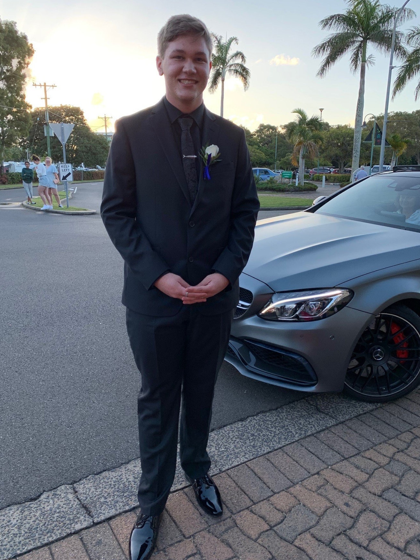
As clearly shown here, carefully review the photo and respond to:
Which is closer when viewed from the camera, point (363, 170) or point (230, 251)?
point (230, 251)

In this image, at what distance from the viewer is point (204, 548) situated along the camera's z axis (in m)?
2.02

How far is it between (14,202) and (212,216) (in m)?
20.0

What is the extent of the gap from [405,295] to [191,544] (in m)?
2.04

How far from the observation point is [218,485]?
243 centimetres

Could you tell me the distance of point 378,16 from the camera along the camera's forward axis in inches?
1078

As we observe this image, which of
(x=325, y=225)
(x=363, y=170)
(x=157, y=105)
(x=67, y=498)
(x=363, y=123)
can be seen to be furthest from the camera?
(x=363, y=123)

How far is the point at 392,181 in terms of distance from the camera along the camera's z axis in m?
4.42

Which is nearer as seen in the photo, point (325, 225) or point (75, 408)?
point (75, 408)

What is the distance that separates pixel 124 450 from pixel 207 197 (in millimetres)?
1641

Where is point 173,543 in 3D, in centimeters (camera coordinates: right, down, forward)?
(-17, 119, 206)

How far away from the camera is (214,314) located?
2.00 metres

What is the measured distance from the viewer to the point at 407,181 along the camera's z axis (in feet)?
14.1

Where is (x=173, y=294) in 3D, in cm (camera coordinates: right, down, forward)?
(-15, 6, 184)

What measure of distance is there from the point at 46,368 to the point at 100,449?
1257 millimetres

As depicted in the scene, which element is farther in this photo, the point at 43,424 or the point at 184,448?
the point at 43,424

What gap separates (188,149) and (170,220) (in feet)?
1.03

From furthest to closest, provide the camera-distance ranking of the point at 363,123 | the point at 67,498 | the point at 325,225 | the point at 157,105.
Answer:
1. the point at 363,123
2. the point at 325,225
3. the point at 67,498
4. the point at 157,105

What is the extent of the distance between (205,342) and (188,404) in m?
0.39

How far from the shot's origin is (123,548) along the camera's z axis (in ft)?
6.60

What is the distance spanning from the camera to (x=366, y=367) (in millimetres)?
3171

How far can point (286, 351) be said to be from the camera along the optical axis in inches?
116

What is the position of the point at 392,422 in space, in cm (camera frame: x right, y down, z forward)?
(122, 95, 305)
